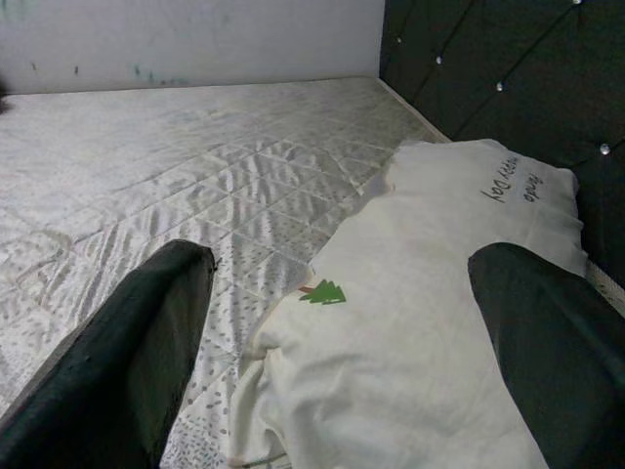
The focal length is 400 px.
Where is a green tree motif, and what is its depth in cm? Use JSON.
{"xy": [324, 291], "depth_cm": 41.5}
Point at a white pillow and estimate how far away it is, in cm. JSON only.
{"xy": [438, 312], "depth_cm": 37.5}
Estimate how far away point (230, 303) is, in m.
0.569
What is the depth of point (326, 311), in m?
0.394
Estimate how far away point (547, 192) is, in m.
0.545
